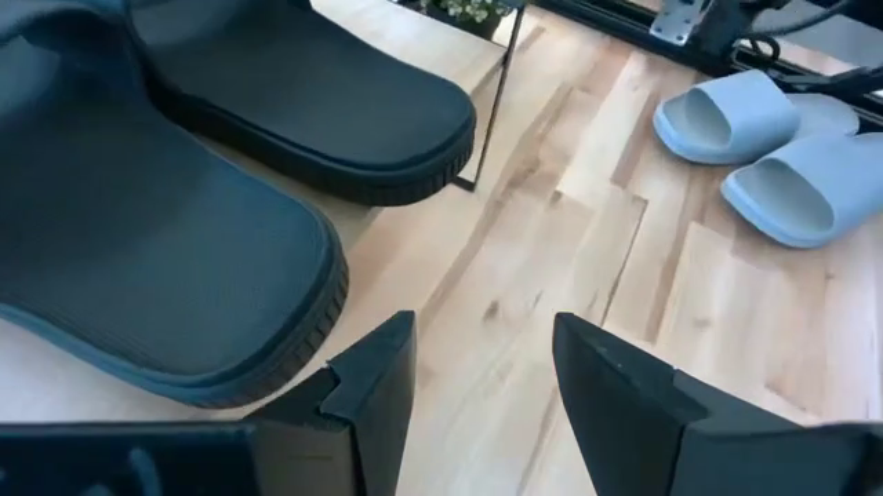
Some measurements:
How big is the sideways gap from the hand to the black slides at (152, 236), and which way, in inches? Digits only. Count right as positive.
-4.7
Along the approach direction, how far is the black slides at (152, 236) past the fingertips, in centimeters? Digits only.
6.1
